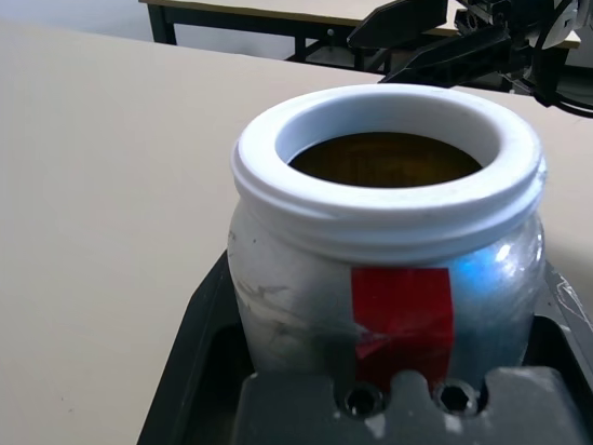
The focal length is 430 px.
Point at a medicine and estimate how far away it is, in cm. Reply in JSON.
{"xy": [387, 242], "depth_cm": 6.4}
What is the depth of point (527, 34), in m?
0.267
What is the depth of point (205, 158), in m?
0.412
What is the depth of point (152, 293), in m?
0.263
